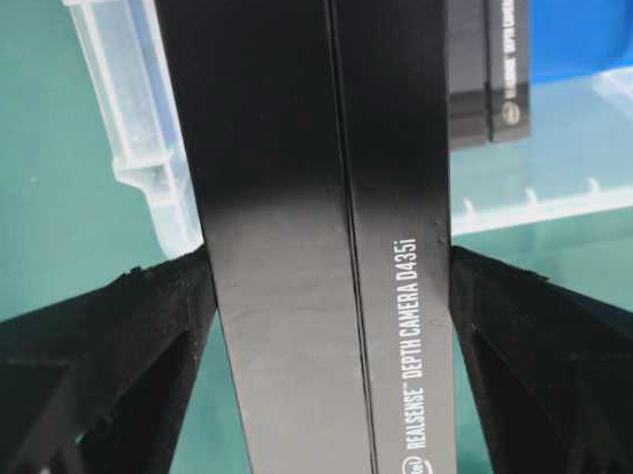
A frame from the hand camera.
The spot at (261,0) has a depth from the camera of 5.1 in.
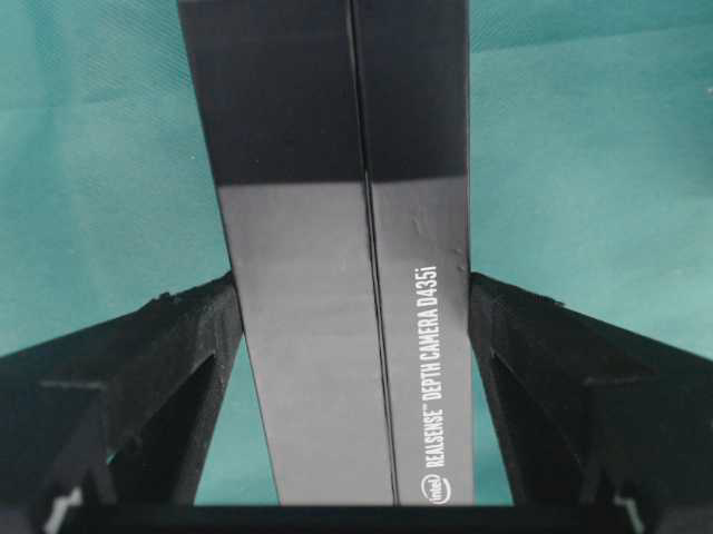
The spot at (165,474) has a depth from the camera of 5.0 in.
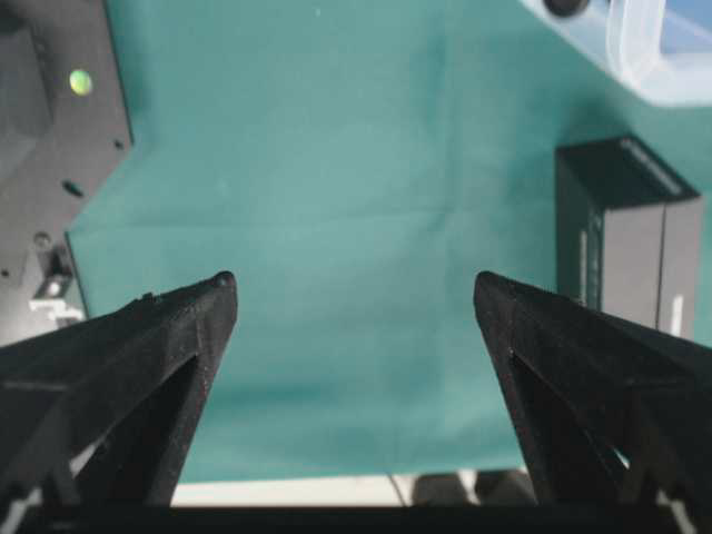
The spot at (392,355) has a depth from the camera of 20.1 in.
